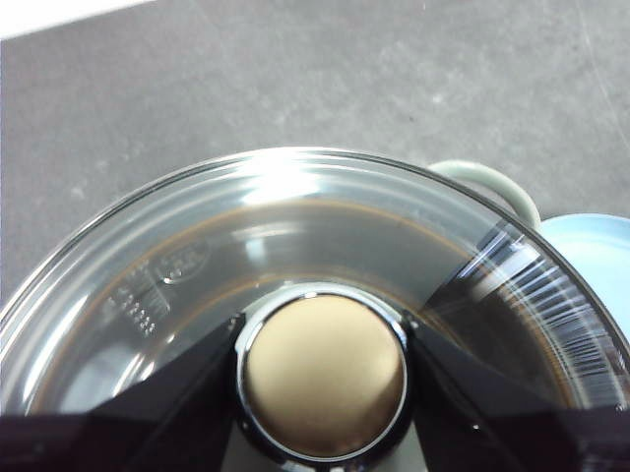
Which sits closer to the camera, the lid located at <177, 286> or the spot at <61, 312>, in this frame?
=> Closer: the spot at <61, 312>
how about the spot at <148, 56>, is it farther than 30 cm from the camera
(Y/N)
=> Y.
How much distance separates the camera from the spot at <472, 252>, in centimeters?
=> It's 20.2 cm away.
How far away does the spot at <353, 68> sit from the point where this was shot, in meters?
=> Looks like 0.455 m.
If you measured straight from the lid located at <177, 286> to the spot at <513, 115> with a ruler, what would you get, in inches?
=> It's about 14.1 in.
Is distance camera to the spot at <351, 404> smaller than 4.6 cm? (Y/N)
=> N.
